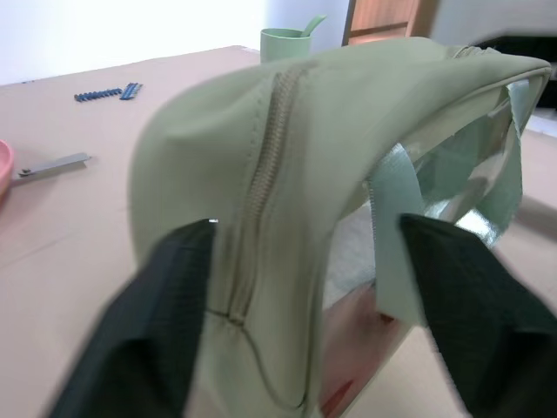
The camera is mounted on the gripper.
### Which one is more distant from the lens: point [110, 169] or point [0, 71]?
Point [0, 71].

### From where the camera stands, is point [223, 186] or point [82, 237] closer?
Point [223, 186] is nearer.

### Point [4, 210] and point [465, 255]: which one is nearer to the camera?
I'd say point [465, 255].

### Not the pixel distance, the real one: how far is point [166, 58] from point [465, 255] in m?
My estimate is 0.755 m.

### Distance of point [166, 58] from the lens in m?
The depth is 0.700 m.

